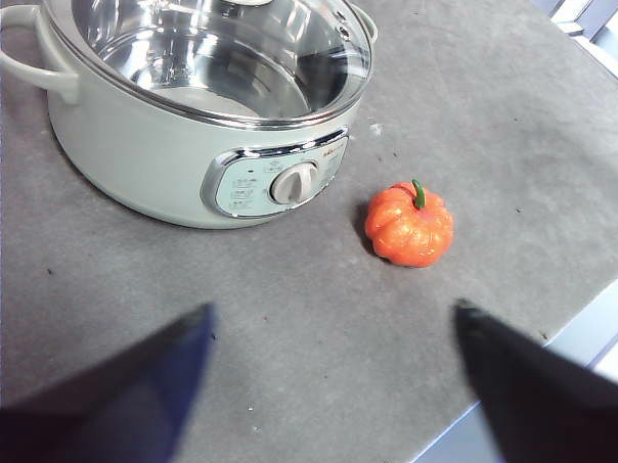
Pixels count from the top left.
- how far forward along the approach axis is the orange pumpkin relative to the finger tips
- 28.1 cm
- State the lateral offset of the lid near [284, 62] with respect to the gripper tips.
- left 4.9 cm
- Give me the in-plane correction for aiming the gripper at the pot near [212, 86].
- left 12.8 cm, up 3.5 cm
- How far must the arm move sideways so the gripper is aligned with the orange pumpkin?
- right 6.9 cm
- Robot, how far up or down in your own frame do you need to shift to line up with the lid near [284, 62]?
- up 5.9 cm
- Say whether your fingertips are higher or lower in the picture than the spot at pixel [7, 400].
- higher
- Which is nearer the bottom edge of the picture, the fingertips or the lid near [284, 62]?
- the fingertips
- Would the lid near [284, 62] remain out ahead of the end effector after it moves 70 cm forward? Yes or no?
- no
